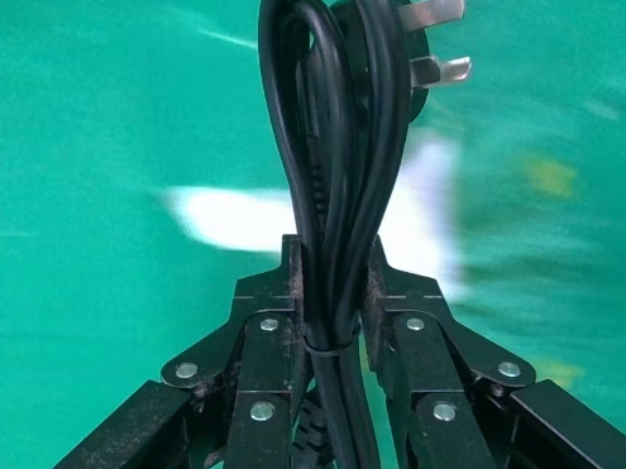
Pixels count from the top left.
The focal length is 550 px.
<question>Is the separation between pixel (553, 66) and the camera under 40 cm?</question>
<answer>yes</answer>
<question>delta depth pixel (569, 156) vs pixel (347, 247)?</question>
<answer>4.2 cm</answer>
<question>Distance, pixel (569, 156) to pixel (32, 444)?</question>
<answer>27.9 cm</answer>
